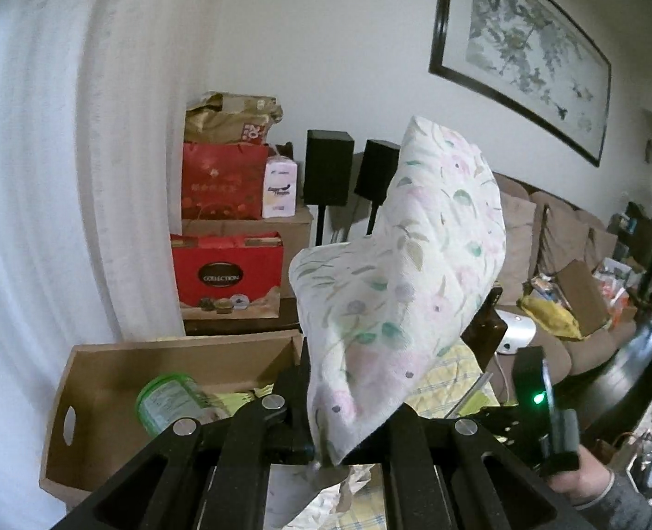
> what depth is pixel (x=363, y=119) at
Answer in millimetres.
1040
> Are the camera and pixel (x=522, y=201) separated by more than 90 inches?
No.
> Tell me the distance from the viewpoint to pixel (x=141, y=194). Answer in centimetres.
38.4
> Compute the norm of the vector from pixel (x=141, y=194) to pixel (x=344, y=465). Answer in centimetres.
47.2
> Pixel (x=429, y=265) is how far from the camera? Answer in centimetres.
7.6
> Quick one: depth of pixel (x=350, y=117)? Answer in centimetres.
102.8
